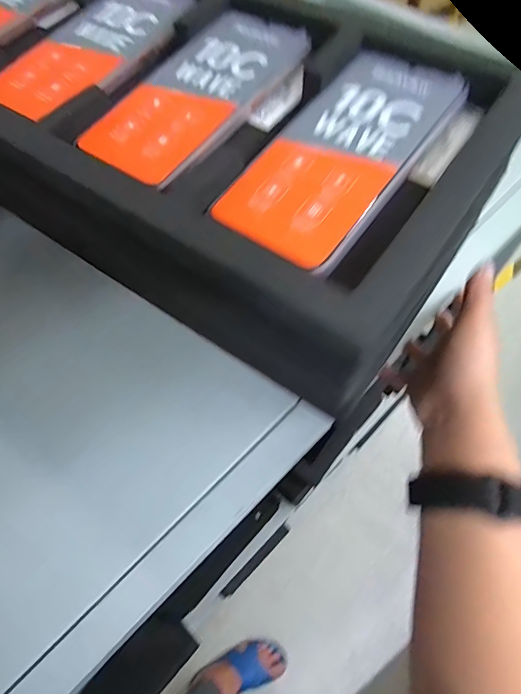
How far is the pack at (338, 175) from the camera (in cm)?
24.3
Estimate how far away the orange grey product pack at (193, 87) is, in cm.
27.9
